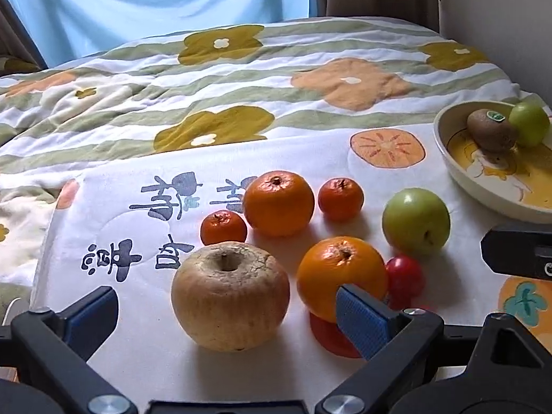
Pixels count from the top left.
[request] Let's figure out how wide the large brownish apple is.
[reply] Approx. 2.8 inches.
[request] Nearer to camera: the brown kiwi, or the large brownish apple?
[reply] The large brownish apple.
